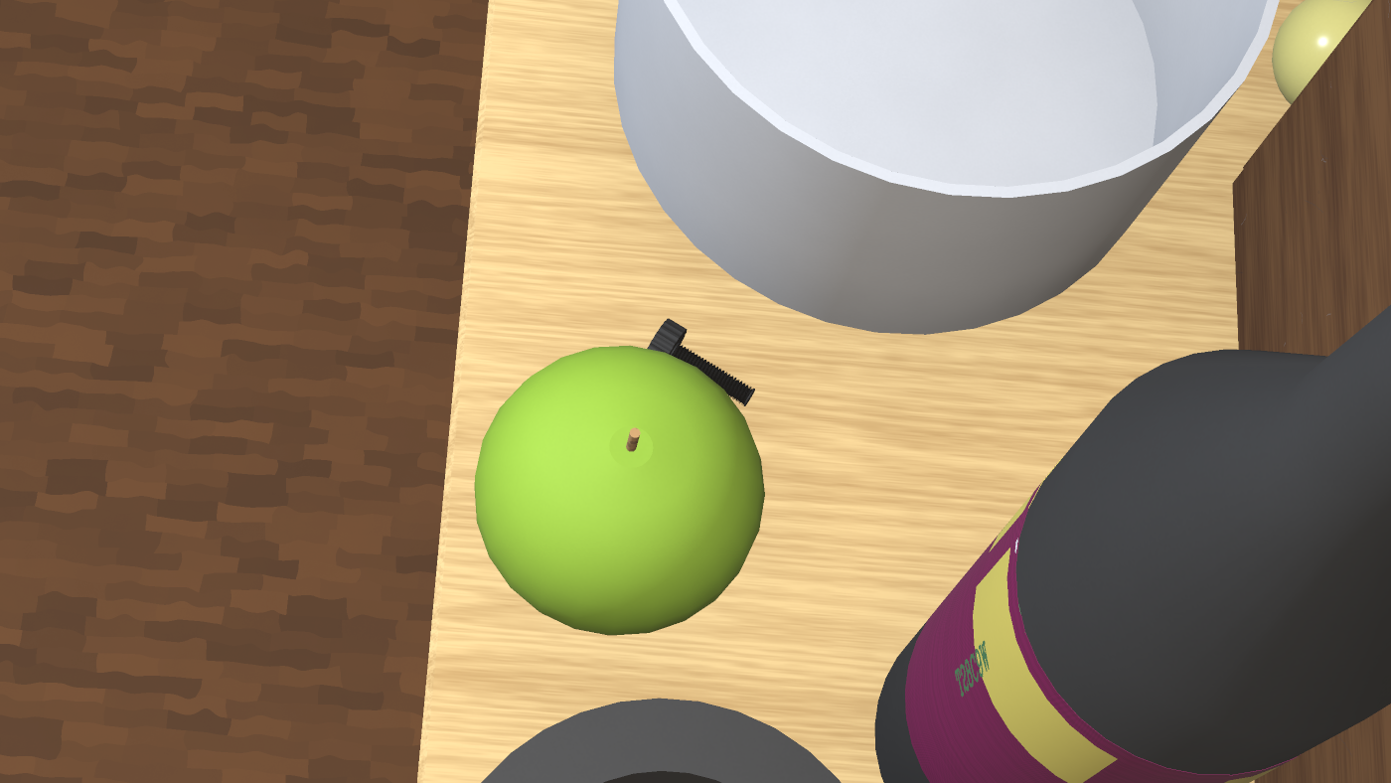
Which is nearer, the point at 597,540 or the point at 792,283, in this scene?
the point at 597,540

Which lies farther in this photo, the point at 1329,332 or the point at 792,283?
the point at 792,283

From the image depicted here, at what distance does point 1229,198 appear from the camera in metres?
0.656

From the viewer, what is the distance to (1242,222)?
645 millimetres

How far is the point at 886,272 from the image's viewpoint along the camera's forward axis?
23.13 inches

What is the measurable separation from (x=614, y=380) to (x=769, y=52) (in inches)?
5.87

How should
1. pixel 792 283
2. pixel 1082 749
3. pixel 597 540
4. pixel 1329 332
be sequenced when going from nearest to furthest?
pixel 1082 749, pixel 597 540, pixel 1329 332, pixel 792 283

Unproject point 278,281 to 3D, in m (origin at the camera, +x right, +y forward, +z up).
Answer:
(-0.249, 1.327, 0.066)

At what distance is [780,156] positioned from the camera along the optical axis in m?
0.550

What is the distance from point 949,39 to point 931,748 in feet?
0.754

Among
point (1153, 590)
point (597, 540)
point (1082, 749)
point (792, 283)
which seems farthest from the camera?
point (792, 283)

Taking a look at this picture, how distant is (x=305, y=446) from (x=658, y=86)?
74.9cm

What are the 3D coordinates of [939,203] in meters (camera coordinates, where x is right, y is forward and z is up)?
(0.060, 0.543, 0.046)

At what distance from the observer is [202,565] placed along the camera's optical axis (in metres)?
1.261

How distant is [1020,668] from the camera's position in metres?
0.452

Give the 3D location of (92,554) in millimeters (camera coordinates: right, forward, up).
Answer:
(-340, 1256, -92)

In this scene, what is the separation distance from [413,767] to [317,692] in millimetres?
69

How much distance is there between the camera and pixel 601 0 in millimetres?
655

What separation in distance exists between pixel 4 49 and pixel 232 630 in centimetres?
39.6

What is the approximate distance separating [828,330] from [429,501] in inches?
27.38

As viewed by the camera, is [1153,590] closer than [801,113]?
Yes

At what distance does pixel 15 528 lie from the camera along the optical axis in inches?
49.45

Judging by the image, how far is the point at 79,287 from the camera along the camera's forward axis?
1.311m
